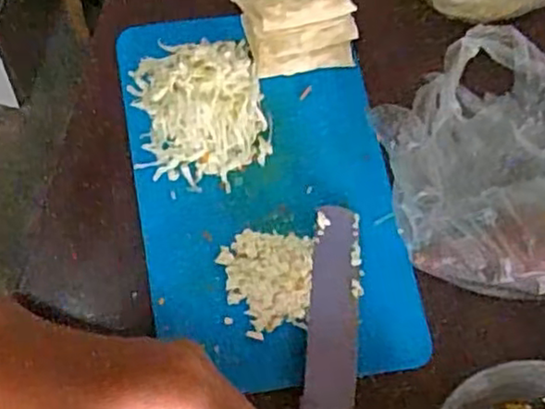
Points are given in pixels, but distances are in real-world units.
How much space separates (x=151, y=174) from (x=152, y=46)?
10.8 centimetres

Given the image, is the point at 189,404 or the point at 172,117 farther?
the point at 172,117

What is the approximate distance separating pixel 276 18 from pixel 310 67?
5.1 cm

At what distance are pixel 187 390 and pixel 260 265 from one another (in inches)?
8.04

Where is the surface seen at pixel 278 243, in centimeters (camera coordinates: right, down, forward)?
(0.3, 2.8, 48.3)

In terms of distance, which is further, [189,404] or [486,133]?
[486,133]

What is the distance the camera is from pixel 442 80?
0.521 metres

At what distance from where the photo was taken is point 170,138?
0.488 m

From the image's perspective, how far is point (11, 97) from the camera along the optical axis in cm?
141.2

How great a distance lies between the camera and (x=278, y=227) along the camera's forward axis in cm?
49.9

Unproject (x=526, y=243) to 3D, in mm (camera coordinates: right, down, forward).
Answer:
(162, 25, 466)

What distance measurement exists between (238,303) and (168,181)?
0.102 meters

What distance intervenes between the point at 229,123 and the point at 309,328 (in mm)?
158

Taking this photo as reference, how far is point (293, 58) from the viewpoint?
51.7cm

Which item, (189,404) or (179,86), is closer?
(189,404)

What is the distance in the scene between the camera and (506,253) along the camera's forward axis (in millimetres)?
467

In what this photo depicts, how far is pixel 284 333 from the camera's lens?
1.561ft

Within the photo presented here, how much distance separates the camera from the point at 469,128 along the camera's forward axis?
1.660 feet

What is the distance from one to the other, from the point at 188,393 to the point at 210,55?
0.288m

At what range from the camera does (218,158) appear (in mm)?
493

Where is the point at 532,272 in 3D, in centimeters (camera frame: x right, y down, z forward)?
(16.3, 4.3, 45.8)
